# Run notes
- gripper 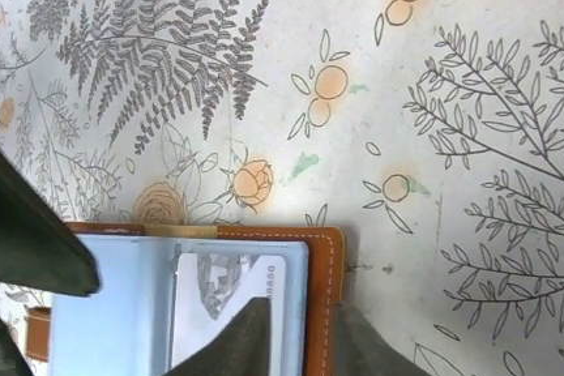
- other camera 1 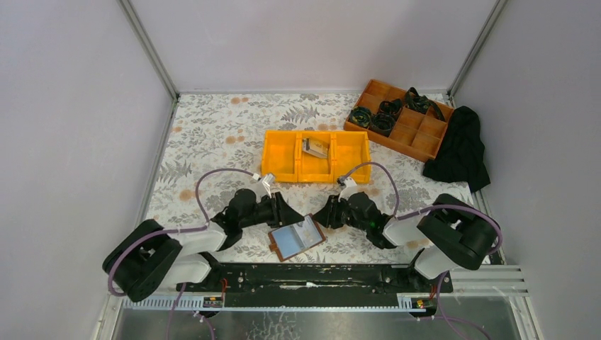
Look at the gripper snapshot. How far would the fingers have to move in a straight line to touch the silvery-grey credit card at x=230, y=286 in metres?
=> 0.045
